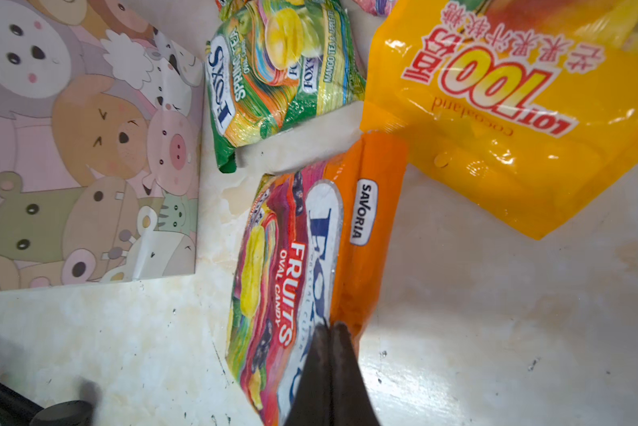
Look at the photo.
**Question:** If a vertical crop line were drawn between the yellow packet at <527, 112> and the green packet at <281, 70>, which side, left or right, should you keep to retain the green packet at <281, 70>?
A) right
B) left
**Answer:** B

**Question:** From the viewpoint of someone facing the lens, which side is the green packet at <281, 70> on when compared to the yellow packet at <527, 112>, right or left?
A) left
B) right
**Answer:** B

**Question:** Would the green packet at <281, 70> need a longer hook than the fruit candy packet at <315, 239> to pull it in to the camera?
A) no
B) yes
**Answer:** B

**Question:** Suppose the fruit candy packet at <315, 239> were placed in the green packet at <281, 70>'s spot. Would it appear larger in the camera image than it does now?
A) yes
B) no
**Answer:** B

